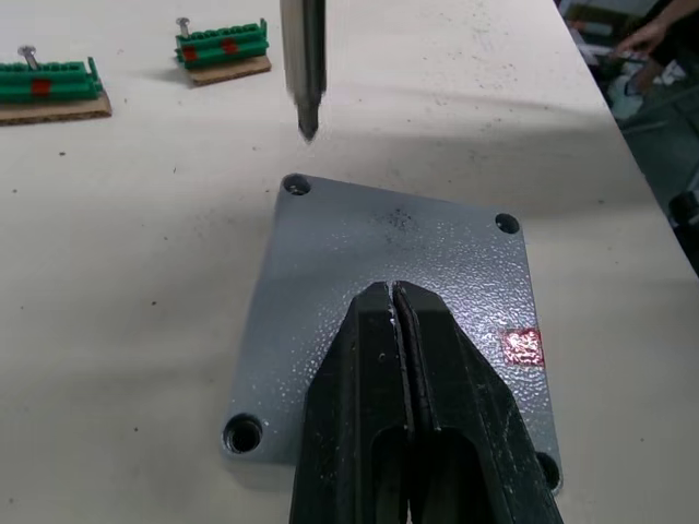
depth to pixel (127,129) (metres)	0.191
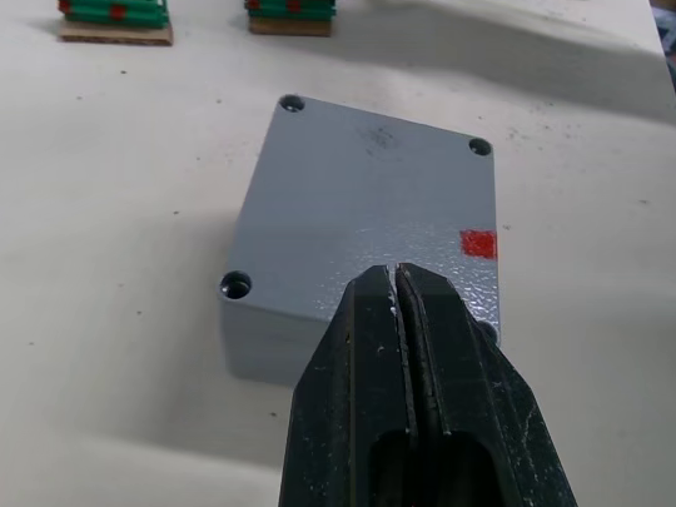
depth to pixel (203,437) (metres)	0.147
